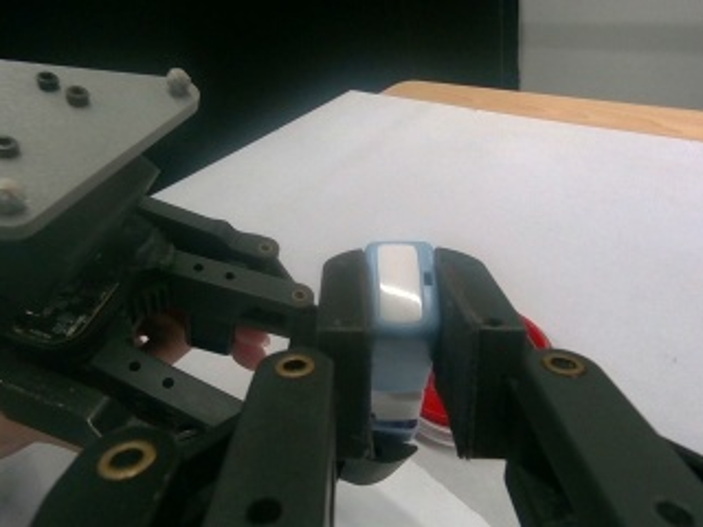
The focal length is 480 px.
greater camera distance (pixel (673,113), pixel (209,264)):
Pixel (673,113).
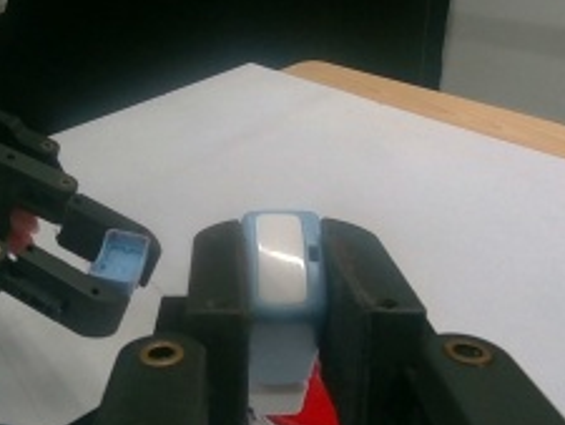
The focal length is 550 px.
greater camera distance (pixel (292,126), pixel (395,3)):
Pixel (395,3).
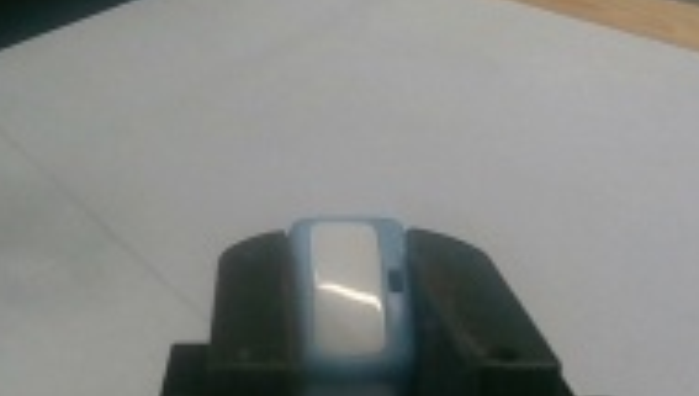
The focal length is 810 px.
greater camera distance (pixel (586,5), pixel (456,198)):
Pixel (586,5).
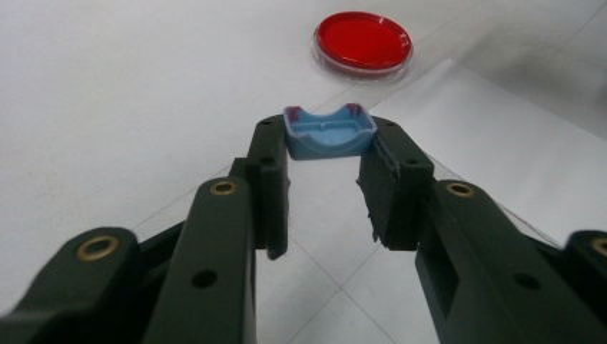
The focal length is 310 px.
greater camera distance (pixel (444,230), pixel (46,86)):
Pixel (46,86).
